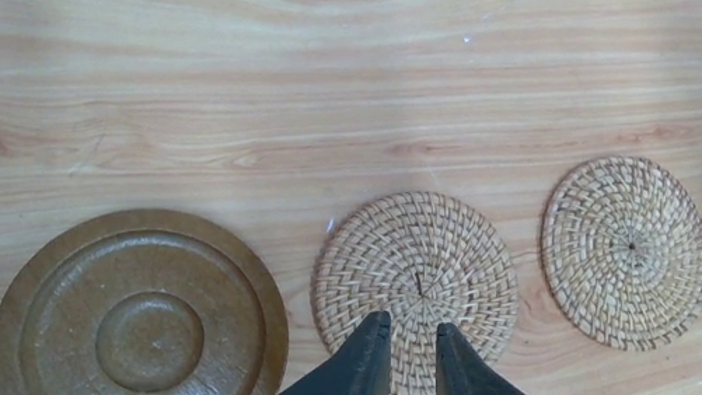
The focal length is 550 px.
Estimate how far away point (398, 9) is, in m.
0.280
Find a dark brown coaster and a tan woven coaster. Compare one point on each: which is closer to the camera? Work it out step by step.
Dark brown coaster: pixel (145, 313), depth ≈ 22.2 cm
Tan woven coaster: pixel (419, 257), depth ≈ 26.1 cm
Depths: 22.2 < 26.1
Answer: dark brown coaster
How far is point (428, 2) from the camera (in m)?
0.286
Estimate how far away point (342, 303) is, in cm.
24.8
